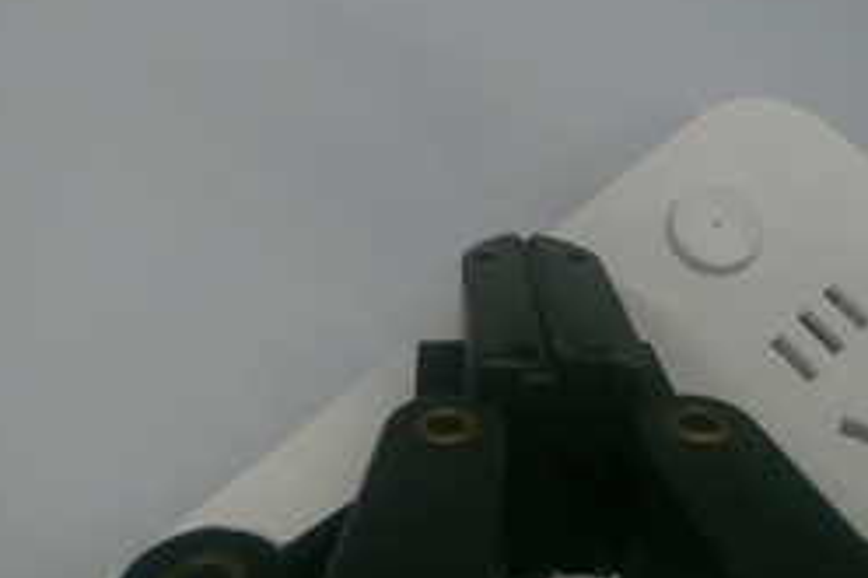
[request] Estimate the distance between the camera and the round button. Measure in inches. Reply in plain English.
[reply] Looking through the camera, the round button is about 4.7 inches away.
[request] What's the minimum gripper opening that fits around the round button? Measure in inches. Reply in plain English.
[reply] The round button is roughly 0.5 inches across.
